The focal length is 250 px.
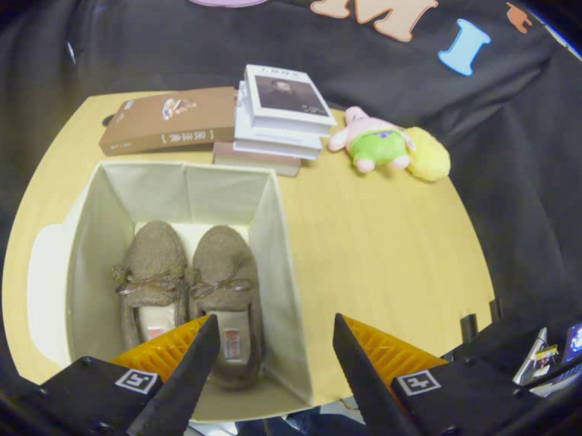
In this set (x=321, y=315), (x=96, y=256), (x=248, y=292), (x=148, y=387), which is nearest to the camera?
(x=148, y=387)

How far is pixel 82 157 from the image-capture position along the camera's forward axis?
1.235 ft

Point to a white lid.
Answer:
(42, 300)

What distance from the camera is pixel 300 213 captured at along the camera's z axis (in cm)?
44.6

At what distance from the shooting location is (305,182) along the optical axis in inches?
19.45

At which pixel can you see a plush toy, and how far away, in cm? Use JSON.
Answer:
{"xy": [383, 145], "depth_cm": 50.3}

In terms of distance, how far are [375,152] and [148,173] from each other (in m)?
0.450

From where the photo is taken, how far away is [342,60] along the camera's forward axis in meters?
0.629

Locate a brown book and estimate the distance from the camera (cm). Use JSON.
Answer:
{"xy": [167, 120], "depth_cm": 40.3}

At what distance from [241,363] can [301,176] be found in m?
0.399

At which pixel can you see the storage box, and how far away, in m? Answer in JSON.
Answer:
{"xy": [281, 247], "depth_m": 0.226}

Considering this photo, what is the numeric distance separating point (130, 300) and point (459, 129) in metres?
1.253

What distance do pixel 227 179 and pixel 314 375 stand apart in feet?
1.077

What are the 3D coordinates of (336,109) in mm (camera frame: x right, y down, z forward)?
(159, -440, 789)

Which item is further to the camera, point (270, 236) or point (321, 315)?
point (321, 315)

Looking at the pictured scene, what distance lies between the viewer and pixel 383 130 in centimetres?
51.2

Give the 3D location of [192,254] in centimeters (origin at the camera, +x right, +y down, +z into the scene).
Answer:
(-14.4, 6.1, 33.8)

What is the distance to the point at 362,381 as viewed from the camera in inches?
3.22

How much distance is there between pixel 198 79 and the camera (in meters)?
0.650

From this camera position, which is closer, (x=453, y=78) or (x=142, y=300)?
(x=142, y=300)

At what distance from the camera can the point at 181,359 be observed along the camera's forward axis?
0.085 metres
